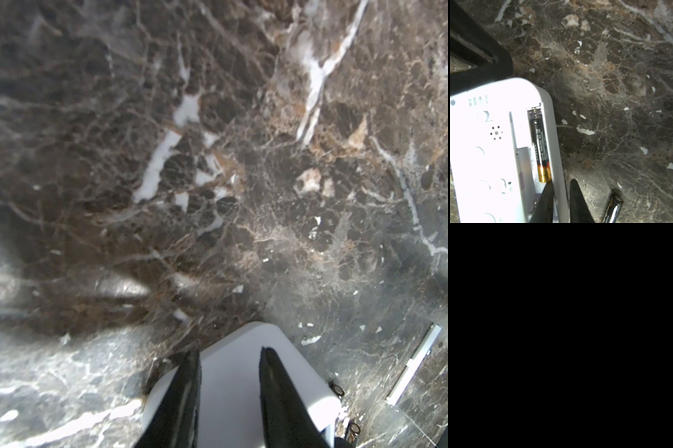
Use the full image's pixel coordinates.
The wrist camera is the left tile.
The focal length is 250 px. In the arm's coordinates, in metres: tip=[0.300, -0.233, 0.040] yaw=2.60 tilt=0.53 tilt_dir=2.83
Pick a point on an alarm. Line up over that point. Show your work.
Alarm: at (230, 387)
Where the gripper would land: (200, 319)
Error right in the image ≈ 0.000 m
Error up in the image ≈ -0.010 m
Image right, in the arm's axes = (cos(yaw), sin(yaw)) = (cos(2.60), sin(2.60)) = (-0.857, 0.516)
Image up, in the arm's axes = (-sin(yaw), cos(yaw)) = (-0.516, -0.857)
Move = error right * image right + error up * image up = 0.000 * (-0.857, 0.516) + (-0.010) * (-0.516, -0.857) = (0.005, 0.009) m
New position = tip + move = (0.300, -0.233) + (0.005, 0.009) = (0.305, -0.224) m
Distance to move = sqrt(0.005^2 + 0.009^2) = 0.010 m
Lined up before the move (within 0.02 m)? 0.010 < 0.02, so yes
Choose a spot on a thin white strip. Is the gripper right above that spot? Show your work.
Thin white strip: at (414, 364)
Where the gripper would land: (200, 319)
Error right in the image ≈ 0.241 m
Error up in the image ≈ -0.154 m
Image right, in the arm's axes = (cos(yaw), sin(yaw)) = (cos(2.60), sin(2.60)) = (-0.857, 0.516)
Image up, in the arm's axes = (-sin(yaw), cos(yaw)) = (-0.516, -0.857)
Move = error right * image right + error up * image up = 0.241 * (-0.857, 0.516) + (-0.154) * (-0.516, -0.857) = (-0.127, 0.256) m
New position = tip + move = (0.300, -0.233) + (-0.127, 0.256) = (0.173, 0.023) m
Distance to move = sqrt((-0.127)^2 + 0.256^2) = 0.286 m
Lined up (within 0.02 m)? 0.286 >= 0.02, so no
